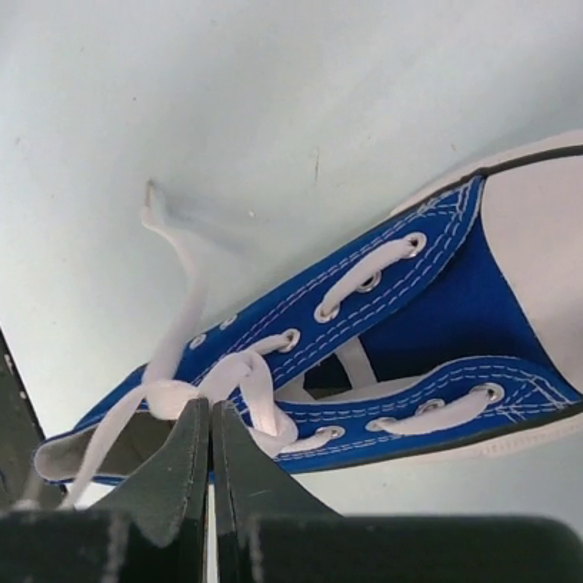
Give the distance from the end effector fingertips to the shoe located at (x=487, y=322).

8.4 centimeters

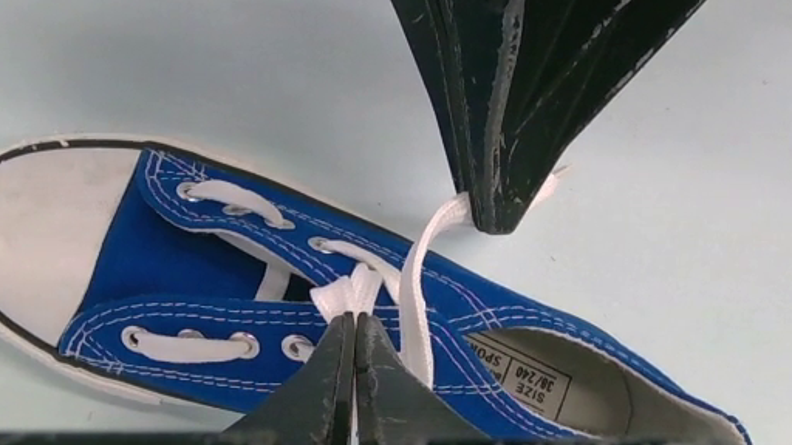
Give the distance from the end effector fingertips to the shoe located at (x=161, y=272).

7.1 centimeters

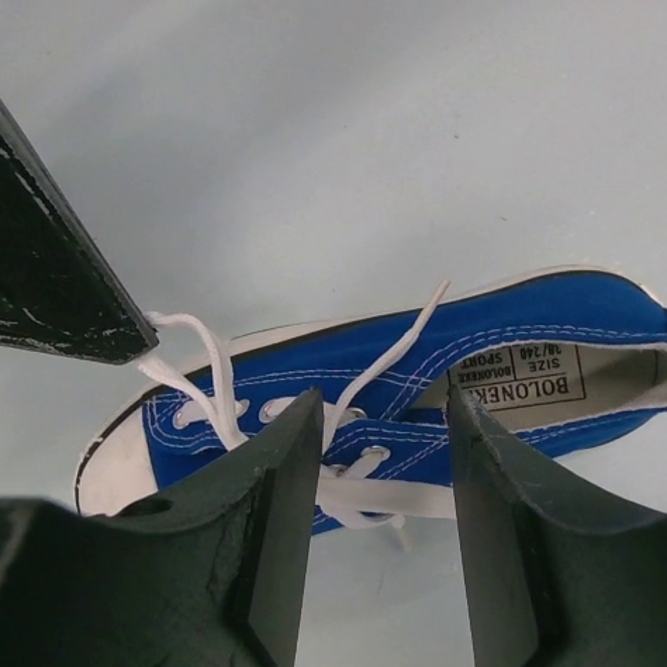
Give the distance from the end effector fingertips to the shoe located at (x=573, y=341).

5.6 centimeters

